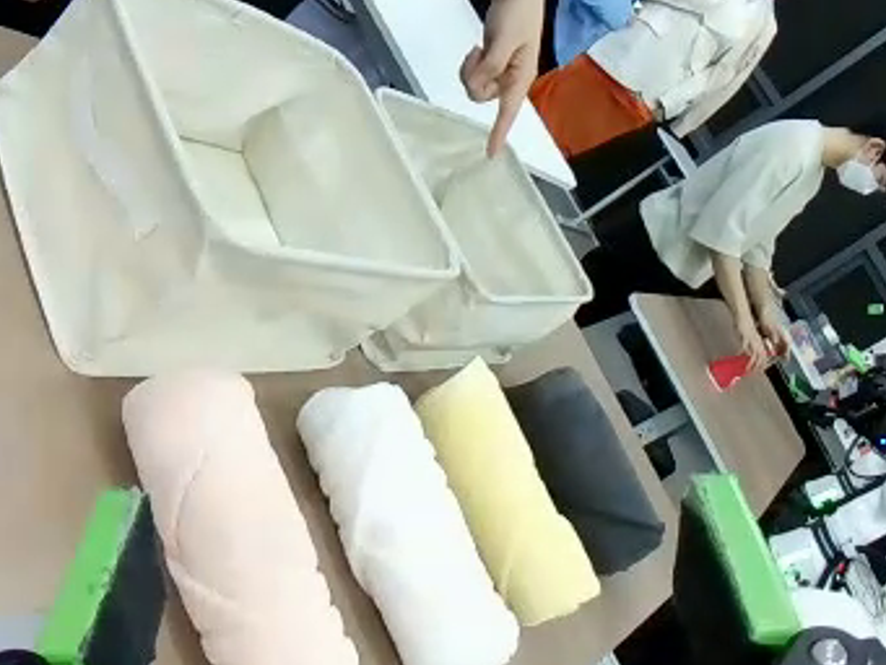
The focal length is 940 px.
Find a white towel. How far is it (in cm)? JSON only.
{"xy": [404, 531], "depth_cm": 58.0}
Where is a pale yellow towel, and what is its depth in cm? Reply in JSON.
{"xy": [539, 562], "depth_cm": 69.4}
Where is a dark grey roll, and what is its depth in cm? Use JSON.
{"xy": [583, 466], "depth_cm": 87.2}
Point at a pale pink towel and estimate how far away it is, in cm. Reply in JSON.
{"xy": [242, 567], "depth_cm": 45.1}
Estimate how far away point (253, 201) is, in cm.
75.9
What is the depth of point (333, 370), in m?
0.730
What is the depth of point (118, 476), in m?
0.490
